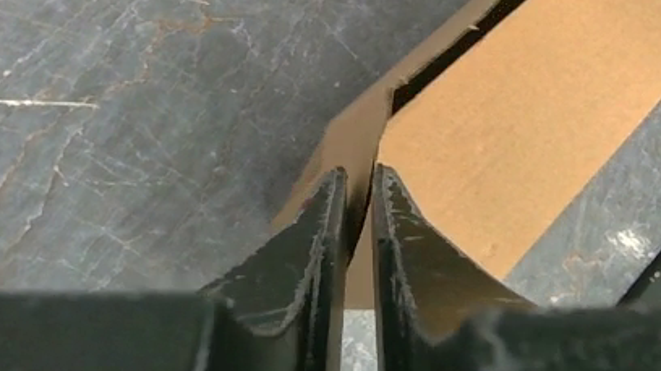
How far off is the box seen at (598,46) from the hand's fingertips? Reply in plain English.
Straight-line range from the fingertips to the box seen at (598,46): 0.120 m.
